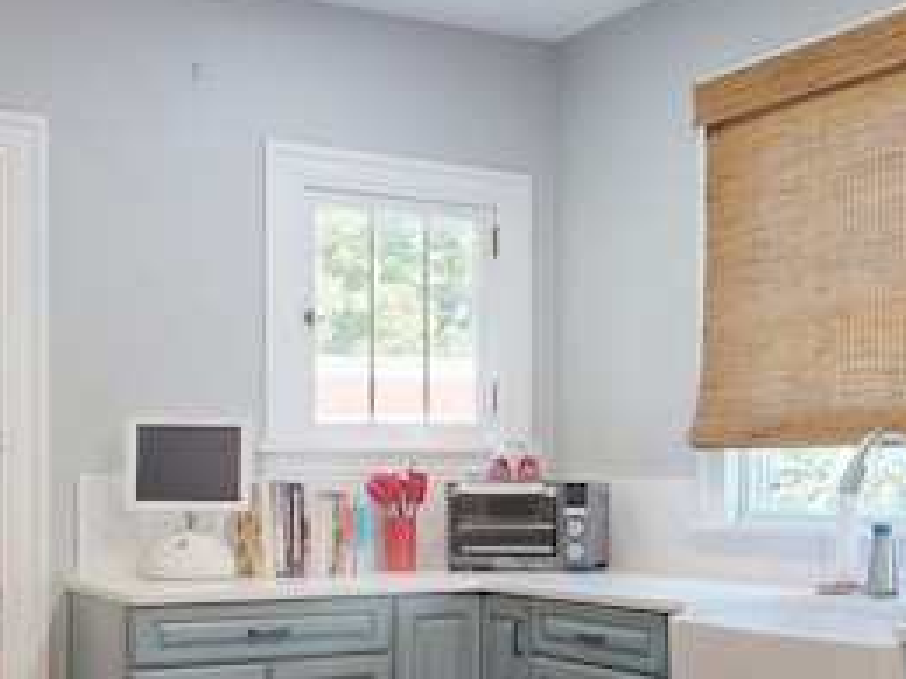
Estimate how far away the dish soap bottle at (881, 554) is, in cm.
368.0
